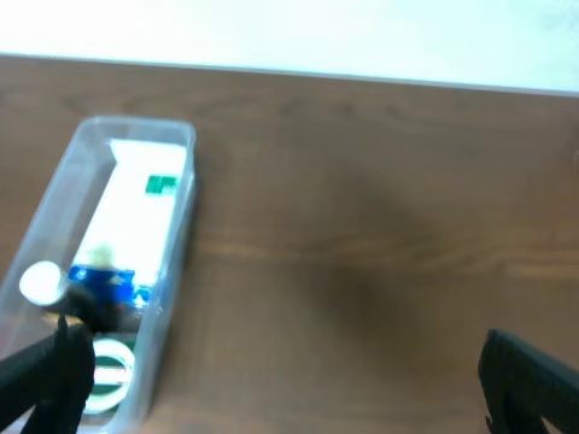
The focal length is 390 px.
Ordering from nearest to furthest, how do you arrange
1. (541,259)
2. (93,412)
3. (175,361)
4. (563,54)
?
(93,412) < (175,361) < (541,259) < (563,54)

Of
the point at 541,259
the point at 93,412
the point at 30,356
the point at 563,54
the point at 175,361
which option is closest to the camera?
the point at 30,356

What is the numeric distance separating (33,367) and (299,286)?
38.6 centimetres

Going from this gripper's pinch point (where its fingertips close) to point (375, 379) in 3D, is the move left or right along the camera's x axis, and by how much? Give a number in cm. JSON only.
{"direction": "right", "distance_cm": 9.0}

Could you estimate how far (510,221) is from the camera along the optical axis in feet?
1.698

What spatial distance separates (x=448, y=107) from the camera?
62.8 centimetres

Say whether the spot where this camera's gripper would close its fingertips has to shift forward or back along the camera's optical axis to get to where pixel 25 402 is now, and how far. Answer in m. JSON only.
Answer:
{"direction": "back", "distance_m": 0.024}

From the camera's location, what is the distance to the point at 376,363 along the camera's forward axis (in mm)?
412

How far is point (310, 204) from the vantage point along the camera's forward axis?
0.513 meters

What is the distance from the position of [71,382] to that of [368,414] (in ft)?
1.188

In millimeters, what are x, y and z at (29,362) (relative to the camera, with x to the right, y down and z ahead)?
(-51, 29, 76)

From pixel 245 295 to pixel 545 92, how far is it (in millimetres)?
611

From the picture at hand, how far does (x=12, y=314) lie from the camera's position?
0.349 meters

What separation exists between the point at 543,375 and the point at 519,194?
54.5 cm

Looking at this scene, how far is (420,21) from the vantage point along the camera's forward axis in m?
0.578

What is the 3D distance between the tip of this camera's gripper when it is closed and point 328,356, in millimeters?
340

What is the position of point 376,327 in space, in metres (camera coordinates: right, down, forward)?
(0.096, 0.122, 0.432)

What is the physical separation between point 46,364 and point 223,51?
630 mm

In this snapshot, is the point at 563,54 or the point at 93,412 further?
the point at 563,54

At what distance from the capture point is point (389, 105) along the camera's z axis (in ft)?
2.040

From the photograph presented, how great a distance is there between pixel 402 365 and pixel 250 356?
0.525ft

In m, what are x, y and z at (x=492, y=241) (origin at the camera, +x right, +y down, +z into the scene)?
(0.259, 0.032, 0.500)

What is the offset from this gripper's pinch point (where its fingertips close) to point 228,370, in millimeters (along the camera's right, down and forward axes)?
(-61, 123, 304)

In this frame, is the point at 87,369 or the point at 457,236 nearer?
the point at 87,369

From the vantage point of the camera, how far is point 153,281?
1.330 ft

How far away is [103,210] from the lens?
44.9cm

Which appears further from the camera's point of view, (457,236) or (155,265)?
(457,236)
